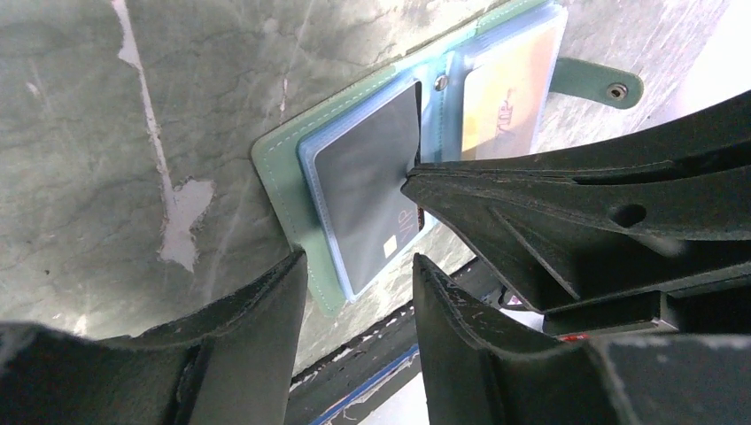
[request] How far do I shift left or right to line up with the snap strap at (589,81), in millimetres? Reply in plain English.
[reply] Relative to the jaws, the side-to-side position of the snap strap at (589,81) is 119 mm right.
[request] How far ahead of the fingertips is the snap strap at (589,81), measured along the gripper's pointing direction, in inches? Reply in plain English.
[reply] The remaining forward travel before the fingers are even with the snap strap at (589,81) is 4.0 in.
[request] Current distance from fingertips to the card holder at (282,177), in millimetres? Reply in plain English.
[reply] Distance from the claw tips to the card holder at (282,177) is estimated at 45 mm.
